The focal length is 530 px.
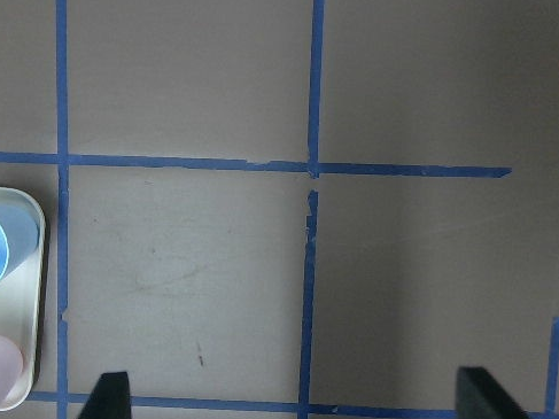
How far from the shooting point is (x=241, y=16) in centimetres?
48.6

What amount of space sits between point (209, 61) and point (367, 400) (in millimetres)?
363

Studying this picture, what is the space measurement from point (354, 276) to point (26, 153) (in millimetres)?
336

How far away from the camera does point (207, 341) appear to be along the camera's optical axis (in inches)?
20.72

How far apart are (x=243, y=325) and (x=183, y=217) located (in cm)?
12.2

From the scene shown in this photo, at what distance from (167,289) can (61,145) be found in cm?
17.3

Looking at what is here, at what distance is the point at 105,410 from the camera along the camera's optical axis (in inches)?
4.87

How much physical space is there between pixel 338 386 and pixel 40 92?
1.328ft

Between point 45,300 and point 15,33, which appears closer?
point 15,33

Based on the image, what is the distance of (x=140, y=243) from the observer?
51.1 centimetres

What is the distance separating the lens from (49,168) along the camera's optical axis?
49.9 centimetres

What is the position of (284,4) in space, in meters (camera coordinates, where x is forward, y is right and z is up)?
(0.486, 0.004, 0.190)

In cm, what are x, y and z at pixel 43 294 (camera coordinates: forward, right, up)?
(51.5, -23.3, -8.4)

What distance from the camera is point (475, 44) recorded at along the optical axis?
496 mm

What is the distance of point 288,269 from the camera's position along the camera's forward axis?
1.703ft

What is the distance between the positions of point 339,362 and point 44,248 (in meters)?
0.309

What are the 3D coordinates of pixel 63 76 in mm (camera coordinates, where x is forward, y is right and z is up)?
(488, -204, 126)

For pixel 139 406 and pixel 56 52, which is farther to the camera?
pixel 139 406

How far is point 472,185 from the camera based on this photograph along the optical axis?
20.22 inches

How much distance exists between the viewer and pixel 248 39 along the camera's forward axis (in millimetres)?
489
